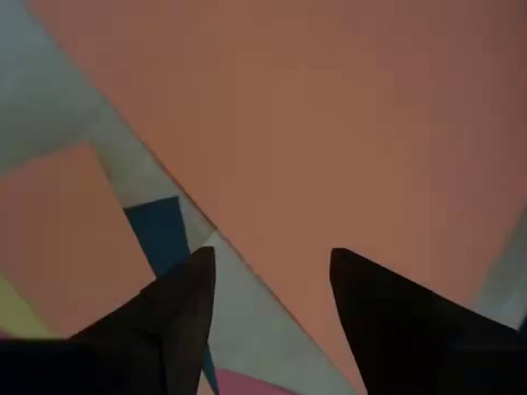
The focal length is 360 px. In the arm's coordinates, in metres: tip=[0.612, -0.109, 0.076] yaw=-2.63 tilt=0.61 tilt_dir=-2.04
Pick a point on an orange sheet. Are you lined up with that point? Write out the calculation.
Orange sheet: pixel (346, 122)
Spot straight below the gripper: (204, 243)
Gap right in the image ≈ 0.074 m
Gap up in the image ≈ 0.057 m
Image right, in the arm's axes = (cos(yaw), sin(yaw)) = (cos(-2.63), sin(-2.63)) = (-0.872, -0.490)
Image up, in the arm's axes = (-sin(yaw), cos(yaw)) = (0.490, -0.872)
Move = gap right · image right + gap up · image up = 0.074 · (-0.872, -0.490) + 0.057 · (0.490, -0.872) = (-0.037, -0.086) m
New position = tip + move = (0.612, -0.109) + (-0.037, -0.086) = (0.575, -0.195) m
Length of the move = √((-0.037)² + (-0.086)²) = 0.094 m
Lined up (within 0.02 m)? 0.094 ≥ 0.02, so no
